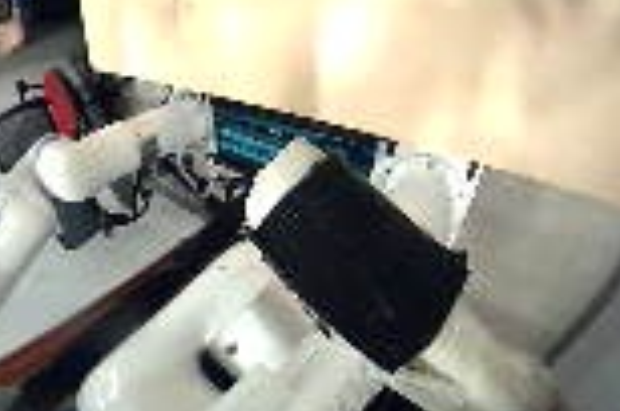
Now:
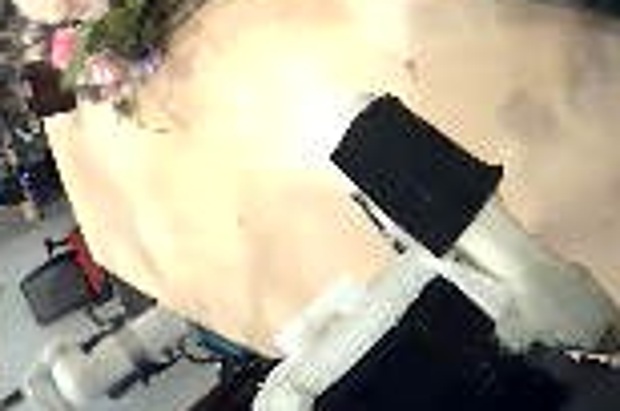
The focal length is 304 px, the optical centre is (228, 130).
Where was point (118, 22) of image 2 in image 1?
out of view
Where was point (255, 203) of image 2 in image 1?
out of view
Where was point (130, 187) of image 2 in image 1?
out of view
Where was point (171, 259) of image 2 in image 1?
[237, 7]
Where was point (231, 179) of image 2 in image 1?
out of view
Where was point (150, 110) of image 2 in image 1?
out of view
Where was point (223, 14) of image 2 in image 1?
out of view
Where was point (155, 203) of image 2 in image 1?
out of view
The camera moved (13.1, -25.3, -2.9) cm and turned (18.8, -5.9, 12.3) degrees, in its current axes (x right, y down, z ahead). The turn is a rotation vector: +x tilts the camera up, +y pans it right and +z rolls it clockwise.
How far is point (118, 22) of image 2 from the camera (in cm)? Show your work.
Match in image 1: out of view, so can't triangulate
Estimated depth ≈ 24.2 cm
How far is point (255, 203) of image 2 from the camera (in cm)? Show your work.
Match in image 1: out of view, so can't triangulate
Estimated depth ≈ 30.3 cm
